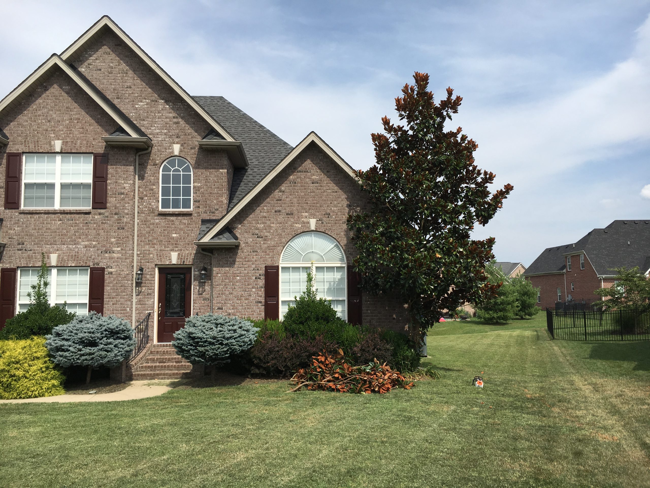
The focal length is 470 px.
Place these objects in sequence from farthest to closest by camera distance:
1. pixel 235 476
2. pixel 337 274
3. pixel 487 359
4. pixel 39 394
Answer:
1. pixel 487 359
2. pixel 337 274
3. pixel 39 394
4. pixel 235 476

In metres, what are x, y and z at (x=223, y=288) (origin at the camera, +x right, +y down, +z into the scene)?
(-2.89, 1.25, 13.43)

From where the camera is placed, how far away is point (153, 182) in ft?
47.0

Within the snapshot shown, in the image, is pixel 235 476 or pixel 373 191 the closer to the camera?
pixel 235 476

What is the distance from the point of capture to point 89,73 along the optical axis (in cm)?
1485

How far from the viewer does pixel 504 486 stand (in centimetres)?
530

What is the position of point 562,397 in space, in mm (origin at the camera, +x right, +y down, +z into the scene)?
(4925, 3191, 9820)

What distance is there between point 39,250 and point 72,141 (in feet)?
10.8

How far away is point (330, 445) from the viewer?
6684 mm

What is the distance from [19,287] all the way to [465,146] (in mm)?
13004

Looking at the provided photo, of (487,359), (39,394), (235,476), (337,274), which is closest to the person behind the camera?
(235,476)

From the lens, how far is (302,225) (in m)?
13.7

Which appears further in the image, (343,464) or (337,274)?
(337,274)

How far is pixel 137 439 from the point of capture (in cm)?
707

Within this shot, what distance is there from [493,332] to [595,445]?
2329 cm

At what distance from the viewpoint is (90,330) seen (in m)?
11.2

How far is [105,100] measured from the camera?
13836mm

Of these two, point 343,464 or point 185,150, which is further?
point 185,150

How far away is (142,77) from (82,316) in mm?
7656

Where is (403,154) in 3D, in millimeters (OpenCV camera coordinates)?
(2133, -2437, 12844)

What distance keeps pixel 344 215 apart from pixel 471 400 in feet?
20.5

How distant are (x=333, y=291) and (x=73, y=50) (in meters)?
10.8

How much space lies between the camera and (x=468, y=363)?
1521 cm
